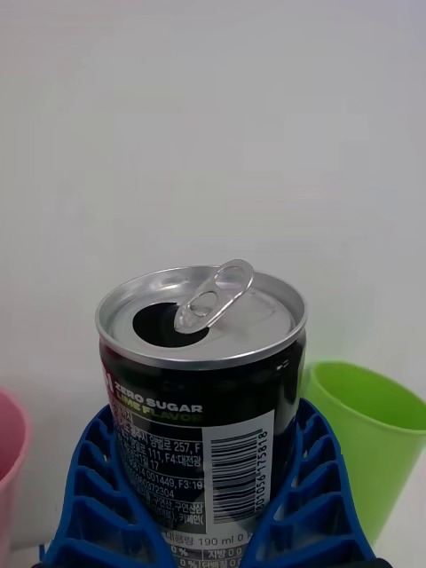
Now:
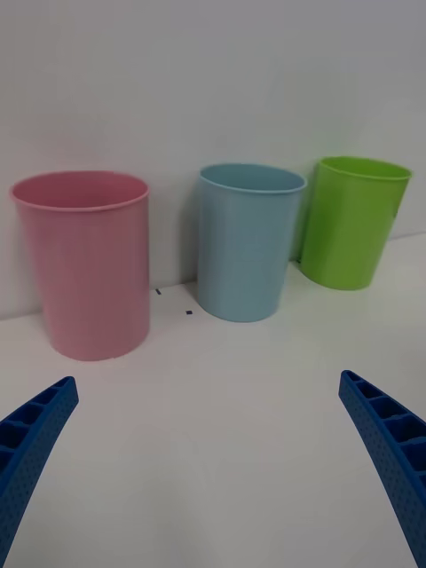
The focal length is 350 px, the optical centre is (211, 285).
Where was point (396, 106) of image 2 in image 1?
[401, 309]
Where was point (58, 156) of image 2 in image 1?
out of view
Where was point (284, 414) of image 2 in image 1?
out of view
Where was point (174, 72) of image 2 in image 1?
[124, 248]
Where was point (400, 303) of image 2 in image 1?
out of view
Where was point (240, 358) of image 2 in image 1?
out of view
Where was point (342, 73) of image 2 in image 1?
[345, 270]
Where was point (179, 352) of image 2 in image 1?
out of view
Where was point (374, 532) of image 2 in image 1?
out of view
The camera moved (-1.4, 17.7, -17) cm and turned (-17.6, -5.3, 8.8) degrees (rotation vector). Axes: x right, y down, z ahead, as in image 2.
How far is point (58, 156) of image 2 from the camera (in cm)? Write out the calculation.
Same point in image 1: out of view, so can't triangulate
Estimated depth: about 48.0 cm
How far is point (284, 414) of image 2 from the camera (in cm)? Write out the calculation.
Same point in image 1: out of view, so can't triangulate
Estimated depth: about 42.3 cm
